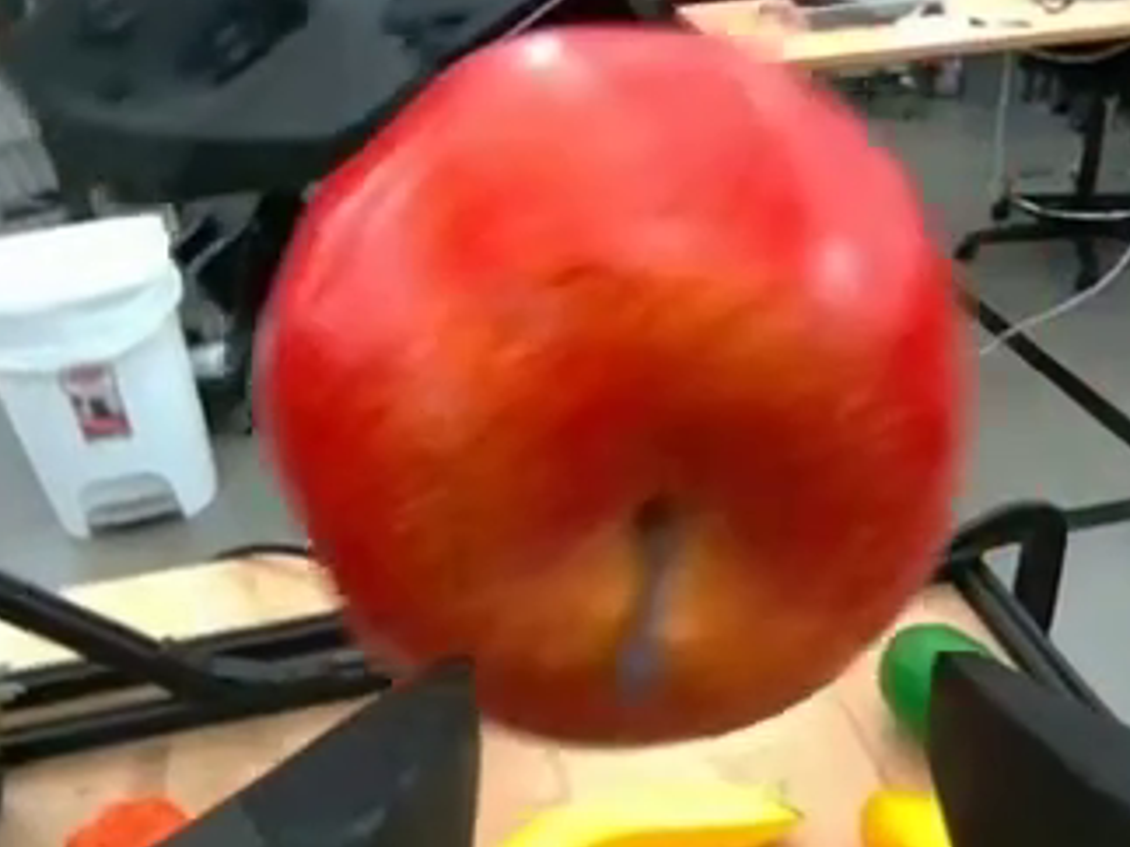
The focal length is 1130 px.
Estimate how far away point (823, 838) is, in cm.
61.8
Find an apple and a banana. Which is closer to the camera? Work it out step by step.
Apple: at (613, 393), depth ≈ 10.7 cm
Banana: at (638, 827), depth ≈ 60.0 cm
Depths: 10.7 < 60.0
Closer to the camera: apple
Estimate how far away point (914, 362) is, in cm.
11.3
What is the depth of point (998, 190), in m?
3.430
